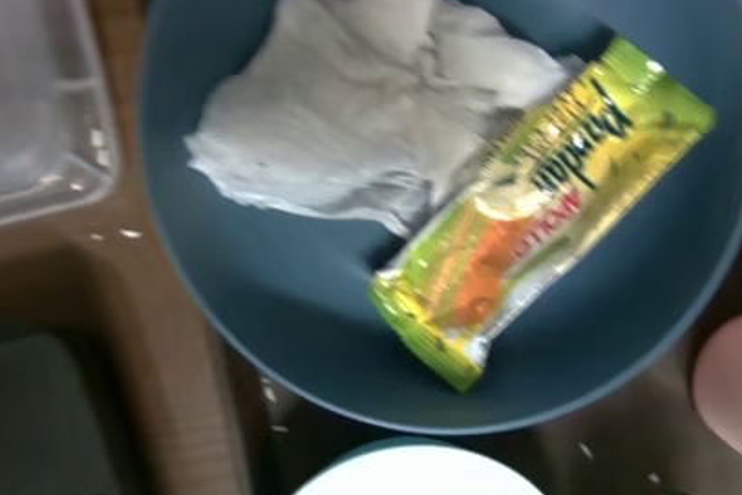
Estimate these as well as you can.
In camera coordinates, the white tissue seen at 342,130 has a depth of 21.0 centimetres.
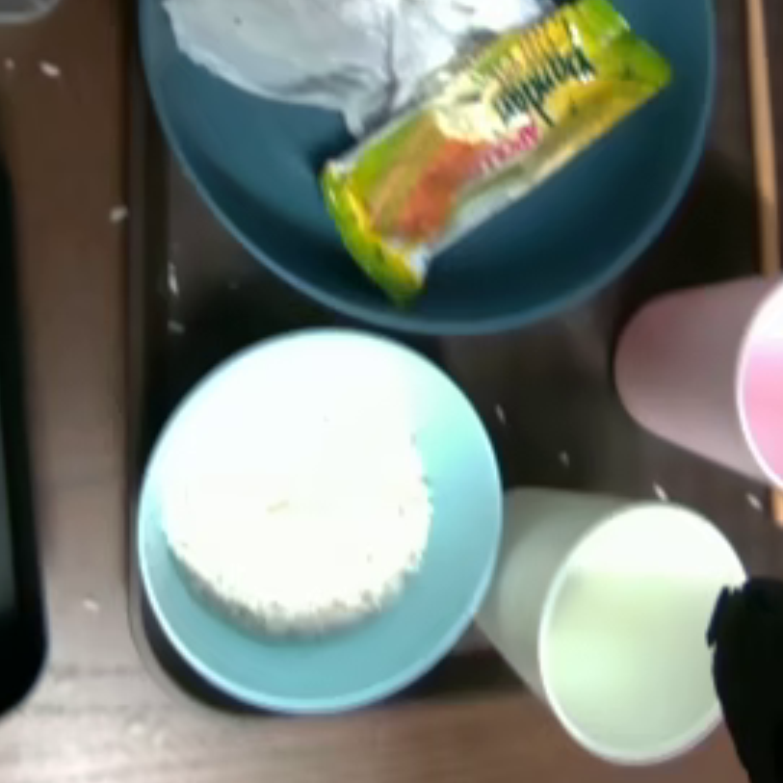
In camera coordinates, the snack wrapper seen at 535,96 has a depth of 34.0 centimetres.
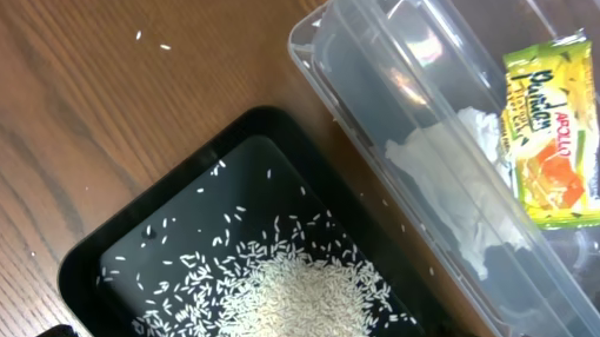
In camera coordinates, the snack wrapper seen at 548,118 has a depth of 26.1 centimetres.
